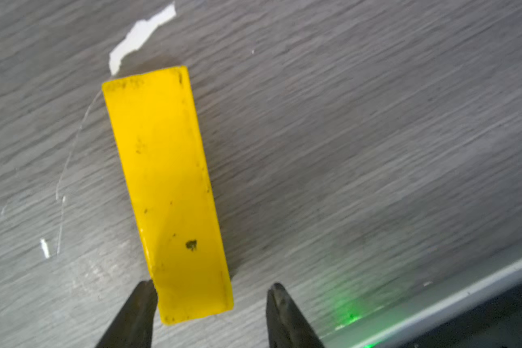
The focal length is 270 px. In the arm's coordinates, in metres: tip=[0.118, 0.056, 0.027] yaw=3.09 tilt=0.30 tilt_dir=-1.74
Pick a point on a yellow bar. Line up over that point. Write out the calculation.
Yellow bar: pixel (151, 105)
Spot straight below the gripper: (223, 279)
Error right in the image ≈ -0.025 m
Error up in the image ≈ 0.062 m
Image right, in the arm's axes = (cos(yaw), sin(yaw)) = (cos(3.09), sin(3.09)) = (-0.999, 0.052)
Image up, in the arm's axes = (-sin(yaw), cos(yaw)) = (-0.052, -0.999)
Move = error right × image right + error up × image up = -0.025 × (-0.999, 0.052) + 0.062 × (-0.052, -0.999) = (0.022, -0.063) m
Goal = tip + move = (0.118, 0.056) + (0.022, -0.063) = (0.140, -0.007) m
Distance to move = √(0.022² + (-0.063)²) = 0.067 m
Lined up before the move (within 0.02 m)? 0.067 ≥ 0.02, so no
